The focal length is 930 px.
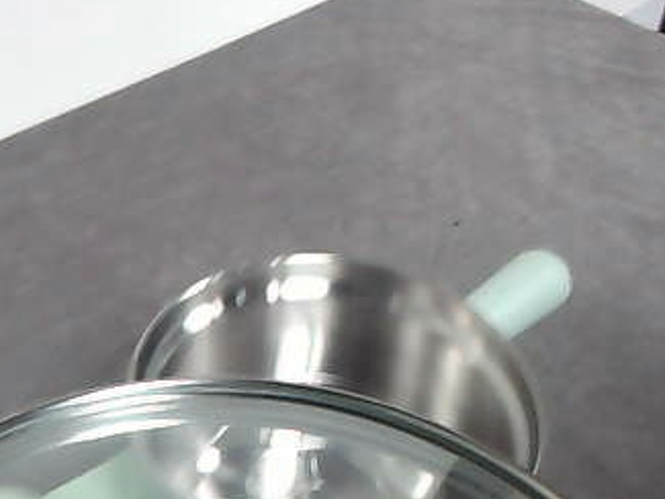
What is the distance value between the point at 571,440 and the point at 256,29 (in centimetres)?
48.6

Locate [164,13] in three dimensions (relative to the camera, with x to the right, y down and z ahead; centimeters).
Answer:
(-13.6, -19.0, 76.2)

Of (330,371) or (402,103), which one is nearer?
(330,371)

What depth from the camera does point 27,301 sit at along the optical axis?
1.838 ft

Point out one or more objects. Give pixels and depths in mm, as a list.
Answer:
- small steamer (336,346): 417 mm

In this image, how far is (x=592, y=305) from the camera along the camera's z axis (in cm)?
62.2

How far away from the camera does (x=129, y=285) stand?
0.583m

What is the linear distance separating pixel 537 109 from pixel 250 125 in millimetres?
238

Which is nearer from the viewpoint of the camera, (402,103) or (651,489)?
(651,489)

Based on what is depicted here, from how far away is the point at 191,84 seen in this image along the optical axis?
0.775 m

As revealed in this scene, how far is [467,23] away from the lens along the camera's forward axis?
0.902m

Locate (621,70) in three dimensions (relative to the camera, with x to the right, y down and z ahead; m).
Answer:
(0.246, -0.152, 0.861)

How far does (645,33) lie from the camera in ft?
3.009

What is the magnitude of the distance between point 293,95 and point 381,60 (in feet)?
0.331

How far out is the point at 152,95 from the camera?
2.478 ft

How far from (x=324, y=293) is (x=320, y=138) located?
0.340 metres

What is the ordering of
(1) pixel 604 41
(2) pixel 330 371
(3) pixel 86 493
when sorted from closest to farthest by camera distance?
1. (3) pixel 86 493
2. (2) pixel 330 371
3. (1) pixel 604 41

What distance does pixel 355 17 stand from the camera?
0.892m
